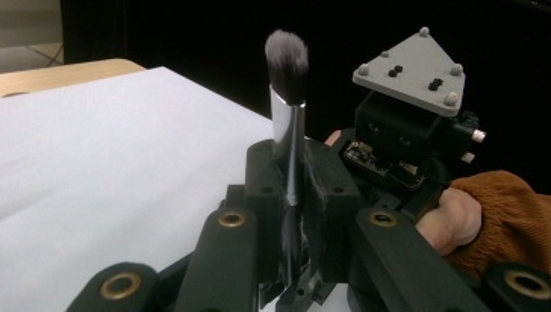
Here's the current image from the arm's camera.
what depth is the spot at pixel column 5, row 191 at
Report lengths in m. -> Maybe 0.268m.
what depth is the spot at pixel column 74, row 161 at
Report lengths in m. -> Maybe 0.328m.
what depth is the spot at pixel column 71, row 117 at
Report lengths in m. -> Maybe 0.387m.
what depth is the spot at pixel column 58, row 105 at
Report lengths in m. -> Maybe 0.399m.
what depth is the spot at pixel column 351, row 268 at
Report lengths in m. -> Maybe 0.078m.
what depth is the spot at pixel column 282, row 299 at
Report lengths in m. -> Maybe 0.146m.
